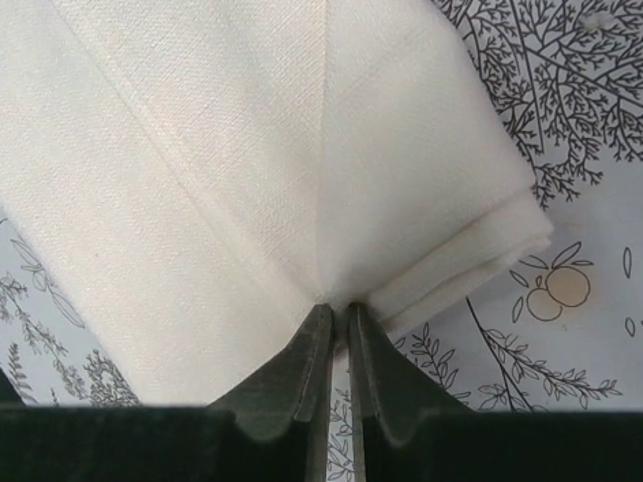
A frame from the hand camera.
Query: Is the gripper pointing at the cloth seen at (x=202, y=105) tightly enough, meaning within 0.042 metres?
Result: Nope.
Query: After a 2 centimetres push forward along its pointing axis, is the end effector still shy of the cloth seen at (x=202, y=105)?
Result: Yep.
